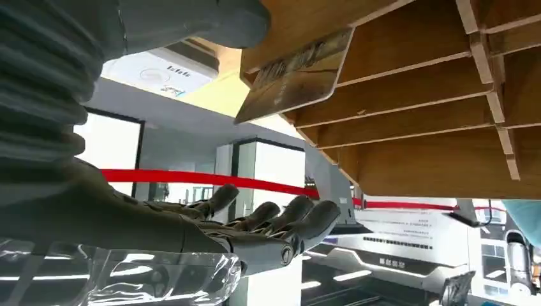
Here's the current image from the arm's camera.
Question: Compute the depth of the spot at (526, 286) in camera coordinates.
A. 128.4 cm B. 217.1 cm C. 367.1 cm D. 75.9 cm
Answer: A

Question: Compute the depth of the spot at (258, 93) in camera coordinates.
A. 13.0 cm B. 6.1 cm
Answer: A

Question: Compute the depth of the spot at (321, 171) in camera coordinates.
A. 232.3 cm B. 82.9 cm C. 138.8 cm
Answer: C

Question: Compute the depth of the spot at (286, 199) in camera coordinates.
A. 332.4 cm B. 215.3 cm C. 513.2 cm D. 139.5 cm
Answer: A

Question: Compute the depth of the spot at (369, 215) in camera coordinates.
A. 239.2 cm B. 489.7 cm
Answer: B

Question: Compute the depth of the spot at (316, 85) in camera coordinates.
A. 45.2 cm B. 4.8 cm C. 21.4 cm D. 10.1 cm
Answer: D

